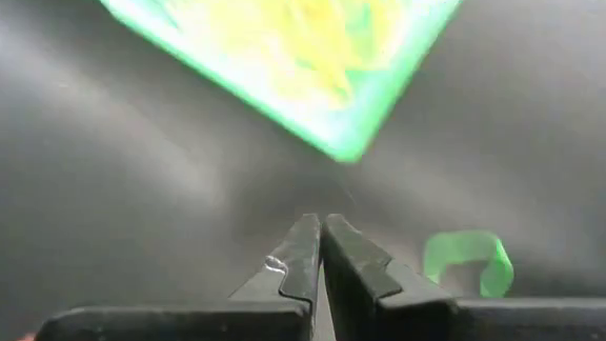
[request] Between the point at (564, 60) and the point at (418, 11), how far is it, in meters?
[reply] Roughly 0.098 meters.
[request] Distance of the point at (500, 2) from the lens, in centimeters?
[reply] Roughly 21.0 centimeters.
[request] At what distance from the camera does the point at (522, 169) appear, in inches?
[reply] Roughly 8.3 inches.
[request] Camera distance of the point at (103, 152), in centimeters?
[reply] Roughly 21.0 centimeters.
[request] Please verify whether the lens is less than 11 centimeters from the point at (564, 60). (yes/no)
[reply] No.
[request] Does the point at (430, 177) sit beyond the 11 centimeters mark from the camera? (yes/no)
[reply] Yes.
